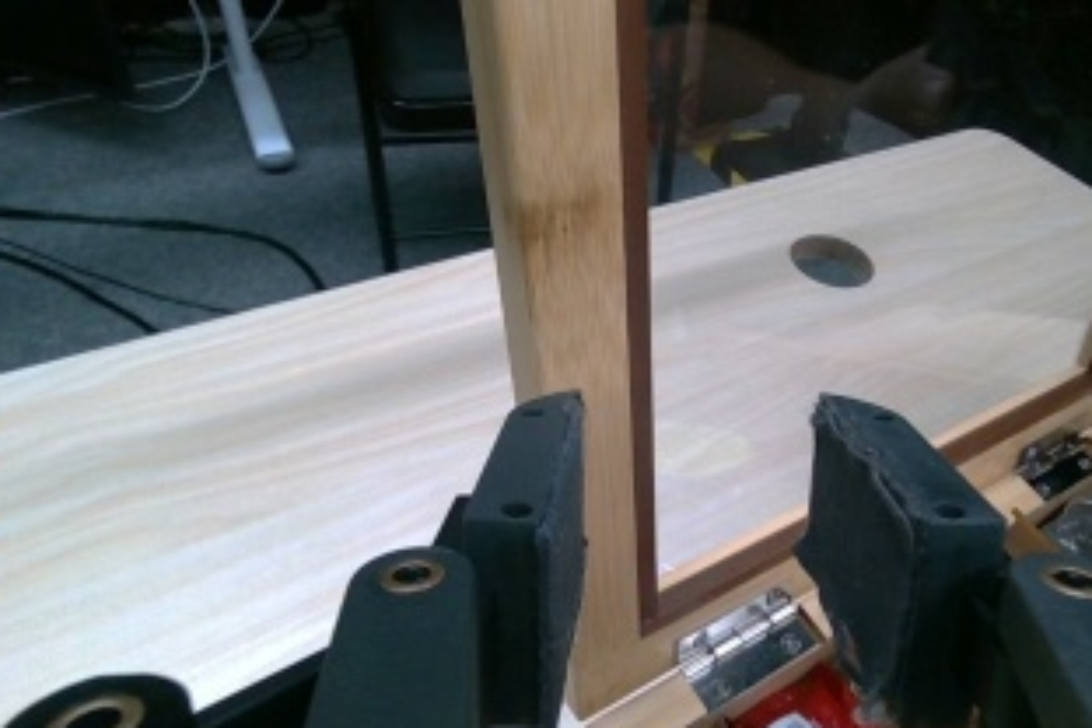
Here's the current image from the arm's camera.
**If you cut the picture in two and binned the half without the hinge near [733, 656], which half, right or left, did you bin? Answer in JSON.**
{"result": "left"}

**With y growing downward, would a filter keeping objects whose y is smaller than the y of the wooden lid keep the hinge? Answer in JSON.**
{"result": "no"}

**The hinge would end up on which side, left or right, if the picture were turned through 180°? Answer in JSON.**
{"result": "left"}

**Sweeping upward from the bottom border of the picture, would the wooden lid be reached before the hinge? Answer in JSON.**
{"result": "no"}

